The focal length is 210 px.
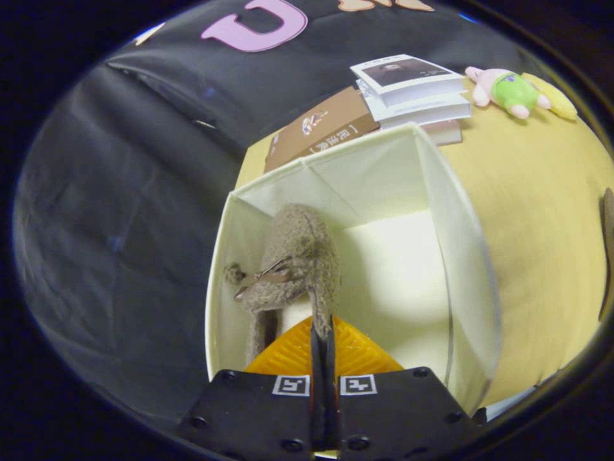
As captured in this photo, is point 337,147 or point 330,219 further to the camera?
point 330,219

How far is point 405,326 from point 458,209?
0.572ft

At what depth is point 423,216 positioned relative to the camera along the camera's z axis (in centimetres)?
22.7

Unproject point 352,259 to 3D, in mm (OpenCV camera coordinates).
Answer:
(60, 44, 272)

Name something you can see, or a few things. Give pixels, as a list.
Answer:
- yellow table [543, 210]
- open storage box [461, 257]
- fuzzy brown shoe [293, 262]
- plush toy [509, 93]

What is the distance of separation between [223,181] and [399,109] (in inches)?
26.37

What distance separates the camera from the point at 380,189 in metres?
0.202

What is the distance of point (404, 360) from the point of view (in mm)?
181

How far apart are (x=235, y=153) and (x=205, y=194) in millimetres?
273

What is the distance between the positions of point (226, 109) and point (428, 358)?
99.0 cm

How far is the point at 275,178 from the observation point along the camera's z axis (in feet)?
0.657

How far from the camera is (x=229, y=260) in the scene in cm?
19.6

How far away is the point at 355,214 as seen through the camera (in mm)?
254

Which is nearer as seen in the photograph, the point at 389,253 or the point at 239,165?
the point at 389,253

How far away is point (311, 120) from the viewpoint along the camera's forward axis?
40.4cm

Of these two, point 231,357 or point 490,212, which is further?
point 490,212

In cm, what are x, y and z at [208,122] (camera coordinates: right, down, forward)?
(-41.9, -51.6, 69.7)

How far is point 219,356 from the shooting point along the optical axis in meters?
0.147
